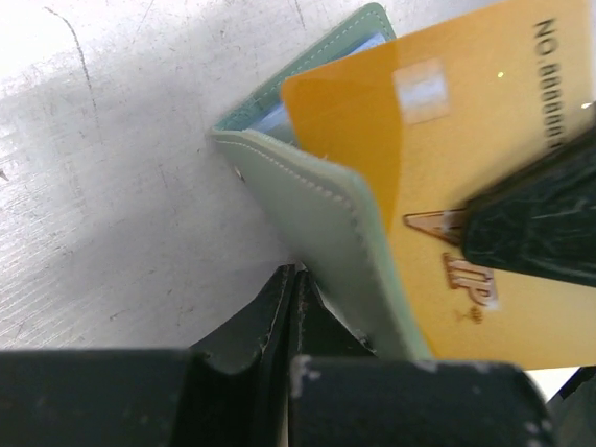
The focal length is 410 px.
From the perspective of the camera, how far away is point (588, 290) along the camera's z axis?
0.083 metres

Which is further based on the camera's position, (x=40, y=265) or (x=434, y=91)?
(x=40, y=265)

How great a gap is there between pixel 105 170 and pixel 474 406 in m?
0.113

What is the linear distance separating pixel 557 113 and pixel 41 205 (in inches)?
4.81

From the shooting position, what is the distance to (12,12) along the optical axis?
100mm

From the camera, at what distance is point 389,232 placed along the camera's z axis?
8.9cm

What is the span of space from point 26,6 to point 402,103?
0.094 metres

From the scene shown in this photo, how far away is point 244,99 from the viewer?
13.1 cm

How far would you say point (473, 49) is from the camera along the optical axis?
0.226 ft

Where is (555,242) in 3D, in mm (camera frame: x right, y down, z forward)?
(47, 4, 74)

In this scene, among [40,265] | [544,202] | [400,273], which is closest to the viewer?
[544,202]

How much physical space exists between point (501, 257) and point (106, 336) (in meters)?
0.112

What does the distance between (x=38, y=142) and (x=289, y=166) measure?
7.0 centimetres

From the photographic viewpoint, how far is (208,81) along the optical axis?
0.125 m

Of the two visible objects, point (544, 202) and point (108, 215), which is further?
point (108, 215)

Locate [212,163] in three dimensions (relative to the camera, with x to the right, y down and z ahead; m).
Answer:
(-0.027, -0.019, 0.131)

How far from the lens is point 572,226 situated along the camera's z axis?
7.1 cm

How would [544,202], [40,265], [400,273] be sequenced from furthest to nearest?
[40,265] > [400,273] > [544,202]

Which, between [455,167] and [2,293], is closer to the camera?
[455,167]

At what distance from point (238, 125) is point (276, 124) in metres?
0.012

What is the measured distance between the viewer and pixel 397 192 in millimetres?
85

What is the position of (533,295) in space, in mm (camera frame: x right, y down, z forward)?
(51, 15, 86)

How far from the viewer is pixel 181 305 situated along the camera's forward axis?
135mm
